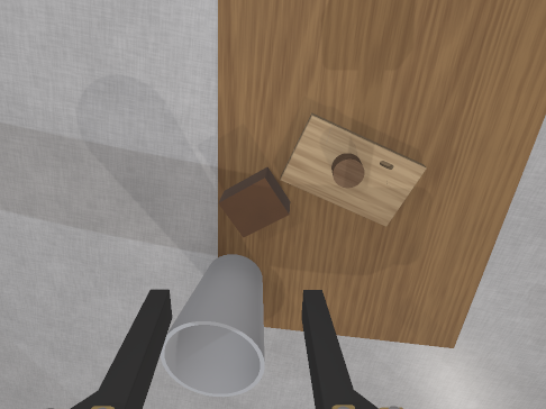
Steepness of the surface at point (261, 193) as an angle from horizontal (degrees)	0
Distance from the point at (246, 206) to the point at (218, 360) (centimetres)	12.1
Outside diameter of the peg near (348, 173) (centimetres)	2.1
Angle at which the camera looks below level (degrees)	63
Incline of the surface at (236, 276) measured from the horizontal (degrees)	83
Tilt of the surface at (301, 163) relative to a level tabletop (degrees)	0
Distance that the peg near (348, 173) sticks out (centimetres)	1.3
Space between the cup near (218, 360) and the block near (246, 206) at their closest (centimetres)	3.0
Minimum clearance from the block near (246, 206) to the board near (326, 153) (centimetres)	0.4
